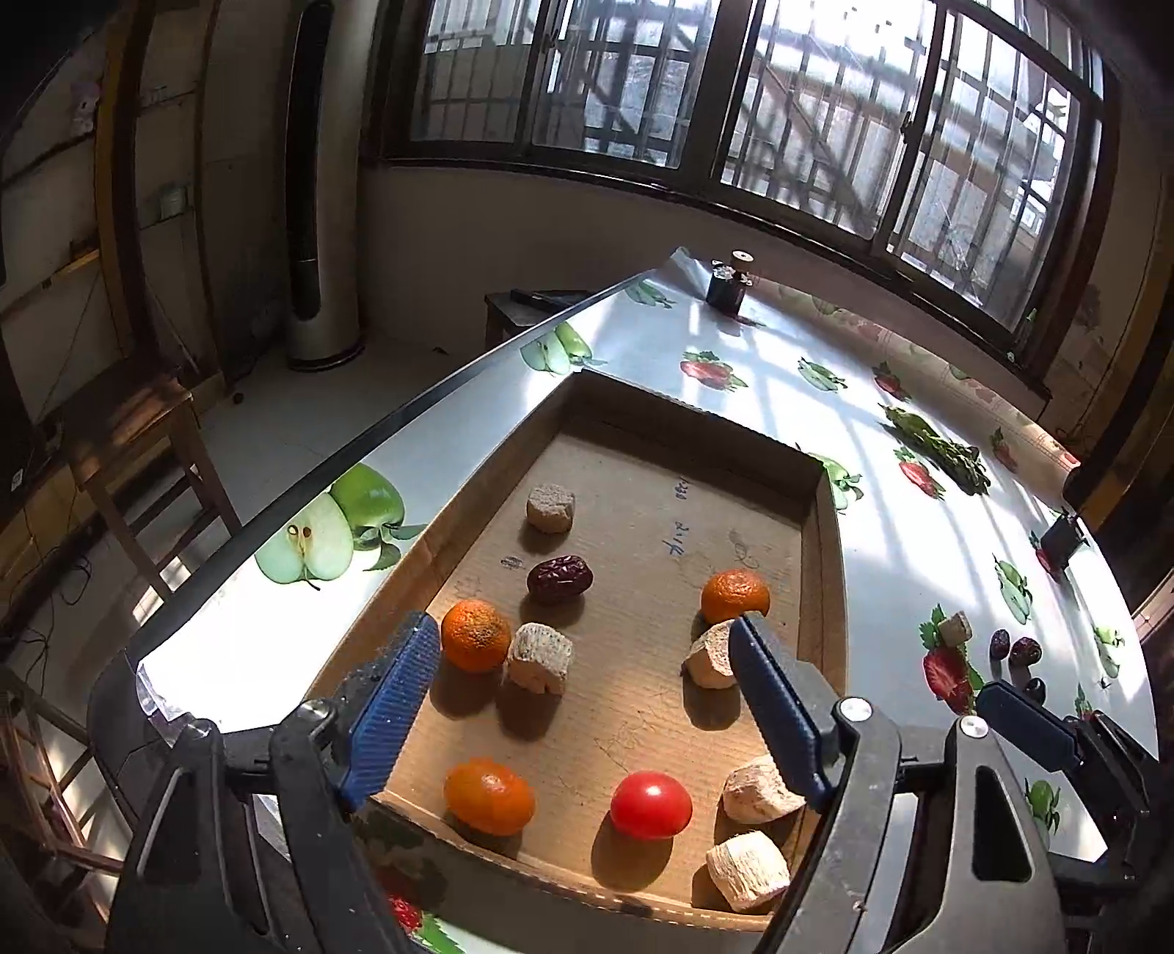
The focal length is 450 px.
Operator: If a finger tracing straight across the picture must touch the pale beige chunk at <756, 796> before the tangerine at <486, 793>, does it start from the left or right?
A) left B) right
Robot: B
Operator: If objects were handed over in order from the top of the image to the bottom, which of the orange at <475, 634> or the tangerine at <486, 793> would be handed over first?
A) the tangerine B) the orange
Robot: B
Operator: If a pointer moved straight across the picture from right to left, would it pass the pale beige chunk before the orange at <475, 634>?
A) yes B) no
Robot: A
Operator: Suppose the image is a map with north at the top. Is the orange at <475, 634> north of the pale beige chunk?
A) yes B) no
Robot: A
